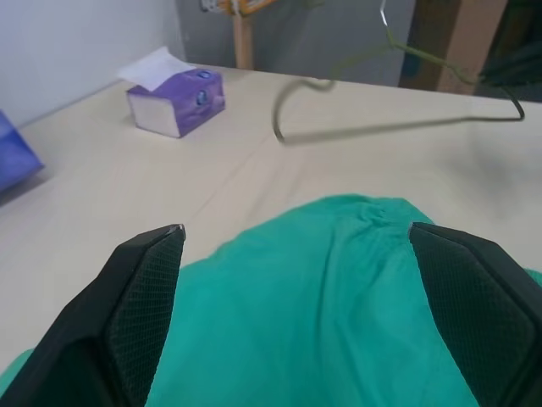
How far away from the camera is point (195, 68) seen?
1.622 ft

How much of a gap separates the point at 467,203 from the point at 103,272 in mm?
368

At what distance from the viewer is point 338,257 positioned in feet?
0.90

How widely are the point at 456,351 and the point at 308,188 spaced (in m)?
0.29

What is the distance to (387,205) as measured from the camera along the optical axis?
311mm

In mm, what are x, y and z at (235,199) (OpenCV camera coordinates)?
(-38, -5, 355)

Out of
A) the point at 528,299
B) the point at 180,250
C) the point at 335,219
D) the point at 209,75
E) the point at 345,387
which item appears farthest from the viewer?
the point at 209,75

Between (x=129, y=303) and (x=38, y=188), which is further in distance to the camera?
(x=38, y=188)

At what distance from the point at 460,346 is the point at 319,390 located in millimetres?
153

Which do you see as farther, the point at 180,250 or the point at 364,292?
the point at 364,292

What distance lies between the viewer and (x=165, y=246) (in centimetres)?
8.8

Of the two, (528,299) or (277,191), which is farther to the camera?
(277,191)

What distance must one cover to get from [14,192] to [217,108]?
11.35 inches

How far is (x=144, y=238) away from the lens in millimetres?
85

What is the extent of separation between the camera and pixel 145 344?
7.2cm

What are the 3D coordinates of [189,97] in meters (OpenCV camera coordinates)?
(-0.115, -0.150, 0.467)

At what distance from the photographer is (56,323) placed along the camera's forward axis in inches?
2.39

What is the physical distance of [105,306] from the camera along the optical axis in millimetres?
62

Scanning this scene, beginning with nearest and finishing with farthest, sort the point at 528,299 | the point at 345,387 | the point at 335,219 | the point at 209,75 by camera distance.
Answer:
the point at 528,299 → the point at 345,387 → the point at 335,219 → the point at 209,75

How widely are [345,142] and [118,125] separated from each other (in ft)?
1.08

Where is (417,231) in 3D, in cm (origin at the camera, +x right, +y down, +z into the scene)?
(4.4, 0.8, 9.9)

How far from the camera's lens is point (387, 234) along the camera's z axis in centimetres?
29.4

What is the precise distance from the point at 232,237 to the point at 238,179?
0.09m
